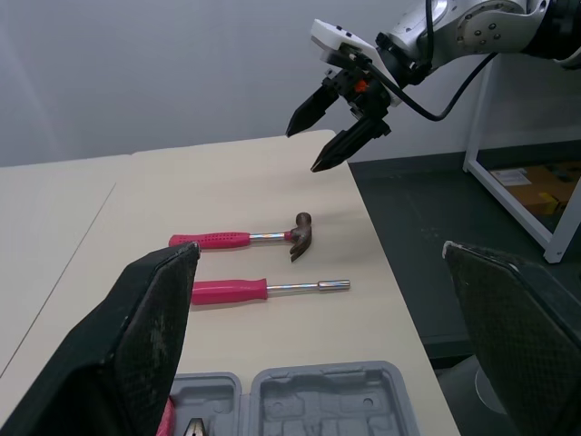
Q1. Compute the depth of point (242,290) in camera coordinates. (Unit: inches)
A1. About 14.3in

Q2. farther from camera: point (504,298) than point (339,254)? Yes or no?
A2. No

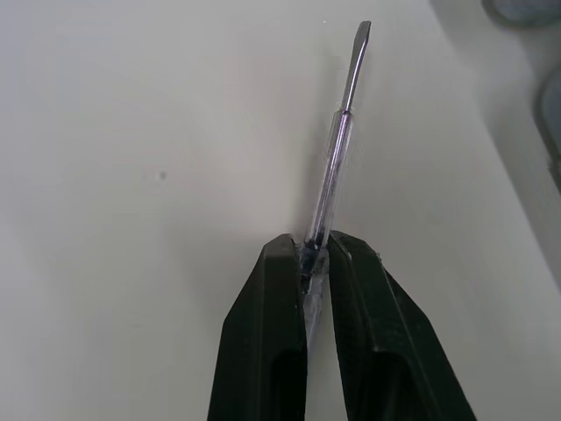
Q3. Compute the depth of point (411,230) in camera coordinates. (Unit: inches)
A3. About 4.2in

Q4. farther from camera: point (394,100) than point (279,274)? Yes or no?
A4. Yes

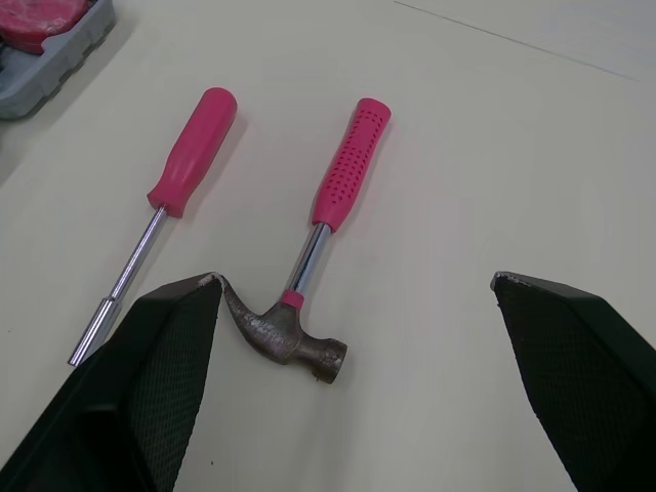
Q5. Compute the depth of point (375,469) in camera coordinates. (Unit: inches)
A5. About 7.1in

Q6. farther from camera: point (282,385) than point (337,187)? Yes or no?
A6. No

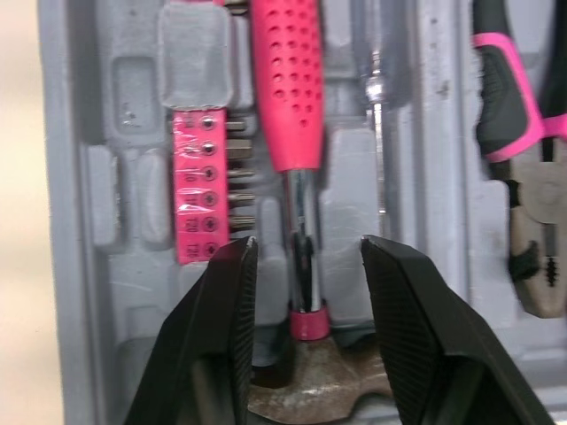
Q7. Compute the depth of point (111,291) in camera coordinates. (Unit: inches)
A7. About 4.2in

